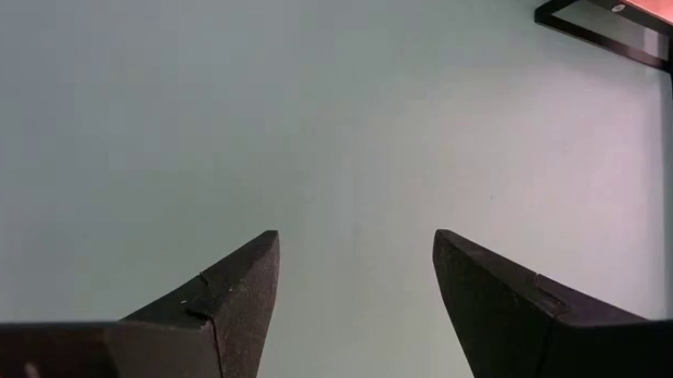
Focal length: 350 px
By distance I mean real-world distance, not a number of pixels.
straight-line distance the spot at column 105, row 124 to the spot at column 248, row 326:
15.9 cm
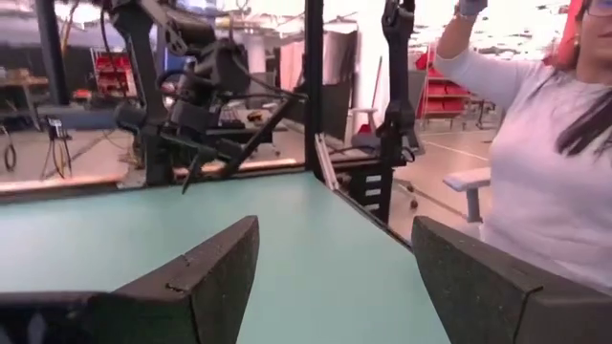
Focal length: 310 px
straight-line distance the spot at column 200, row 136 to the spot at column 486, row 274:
46.5 cm
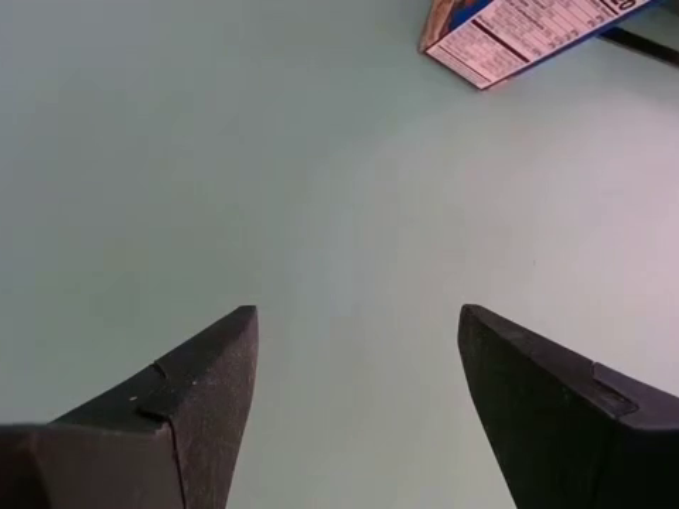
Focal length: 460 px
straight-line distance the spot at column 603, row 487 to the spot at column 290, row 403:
16.1 cm
